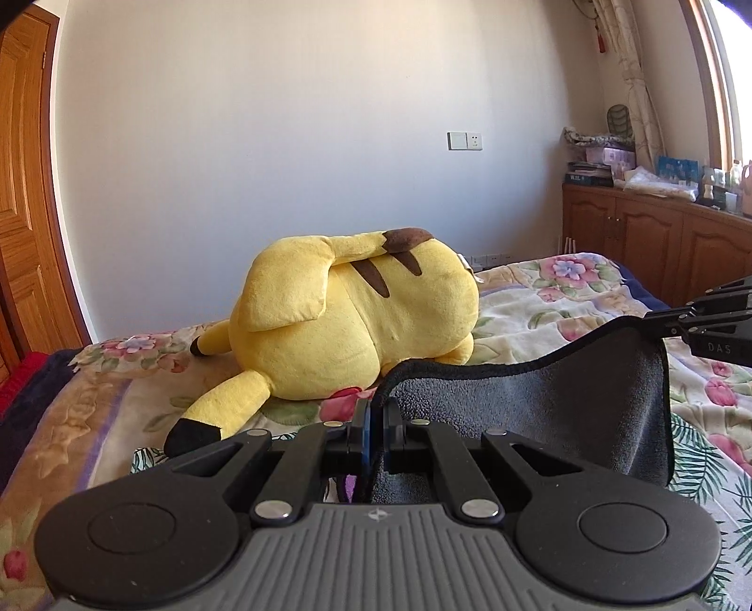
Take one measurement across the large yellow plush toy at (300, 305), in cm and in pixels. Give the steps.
Real size ≈ 22.1 cm
Endpoints: (280, 240), (329, 396)
Size in the image = √((329 - 280)² + (396 - 240)²) = 164 px
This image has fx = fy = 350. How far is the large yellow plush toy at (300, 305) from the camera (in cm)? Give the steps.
Distance from the camera = focal length × real size / size in the image = 350 × 22.1 / 164 = 47.2 cm
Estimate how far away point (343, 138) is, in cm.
126.4
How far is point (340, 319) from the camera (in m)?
0.456
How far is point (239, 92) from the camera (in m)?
1.084
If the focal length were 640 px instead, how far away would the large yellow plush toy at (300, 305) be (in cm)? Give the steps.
Distance from the camera = focal length × real size / size in the image = 640 × 22.1 / 164 = 86.2 cm
